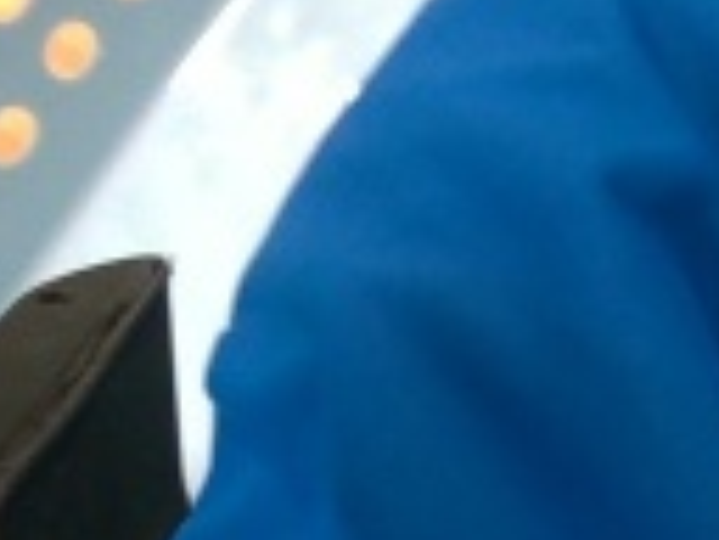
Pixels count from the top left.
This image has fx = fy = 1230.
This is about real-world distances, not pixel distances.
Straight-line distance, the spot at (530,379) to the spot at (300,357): 3 centimetres.
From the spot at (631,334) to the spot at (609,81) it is 3 centimetres.
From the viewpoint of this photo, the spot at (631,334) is 11 centimetres away.
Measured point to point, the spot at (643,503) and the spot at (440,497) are 2 centimetres apart.
